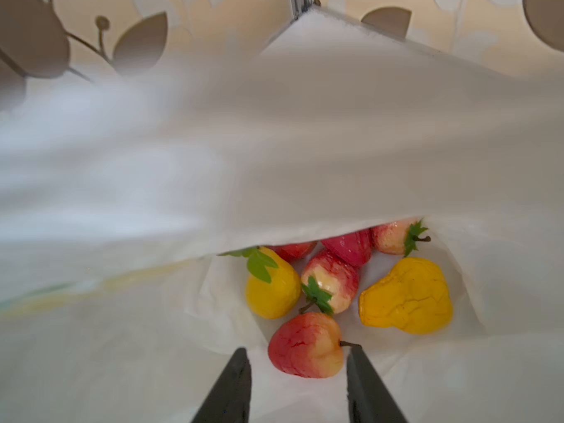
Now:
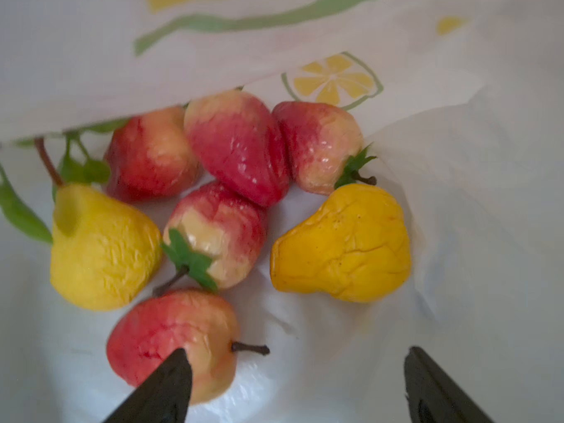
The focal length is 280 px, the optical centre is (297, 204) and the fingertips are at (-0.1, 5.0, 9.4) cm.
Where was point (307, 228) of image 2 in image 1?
[381, 285]
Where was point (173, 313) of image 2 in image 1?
[308, 320]
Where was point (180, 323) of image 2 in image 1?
[312, 324]
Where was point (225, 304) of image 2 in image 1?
[336, 322]
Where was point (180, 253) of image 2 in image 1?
[312, 290]
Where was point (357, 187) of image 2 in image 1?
[411, 260]
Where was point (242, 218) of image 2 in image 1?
[346, 272]
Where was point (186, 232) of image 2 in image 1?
[316, 279]
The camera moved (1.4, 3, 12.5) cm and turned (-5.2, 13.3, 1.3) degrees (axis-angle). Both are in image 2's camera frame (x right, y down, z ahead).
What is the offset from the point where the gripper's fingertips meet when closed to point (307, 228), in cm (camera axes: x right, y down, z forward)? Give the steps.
Same point in image 1: (381, 285)
Lens distortion: small, but non-square pixels can throw off triangulation
Depth by eye ≈ 15.7 cm
Right of the camera = (x - centre x) × depth / focal length = (307 - 297) × 15.7 / 280 = 0.6 cm
Down from the camera = (y - centre y) × depth / focal length = (228 - 204) × 15.7 / 280 = 1.3 cm
From the fingertips = (right, down, depth) - fingertips = (0.6, 1.3, 15.7) - (-0.1, 5.0, 9.4) = (0.7, -3.7, 6.3) cm
Between the fingers? no
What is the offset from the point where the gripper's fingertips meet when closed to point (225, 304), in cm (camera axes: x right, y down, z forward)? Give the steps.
Same point in image 1: (336, 322)
Lens distortion: small
Without the rotation = (336, 322) rotated by (5.2, -13.3, -1.3) degrees = (273, 292)
Shift in x = 273 - 225 = 48 px
Pixels from centre = 273 - 297 = -24 px
Depth = (focal length × move right - pixels from centre × move ahead) / shift = (280 × 1.4 - (-24) × 12.5) / 48 = (392 - (-300)) / 48 = 692 / 48 = 14.4 cm
Right of the camera ≈ -3.7 cm
Down from the camera ≈ 4.8 cm
From the fingertips = (right, down, depth) - fingertips = (-3.7, 4.8, 14.4) - (-0.1, 5.0, 9.4) = (-3.6, -0.2, 5.0) cm
Between the fingers? no
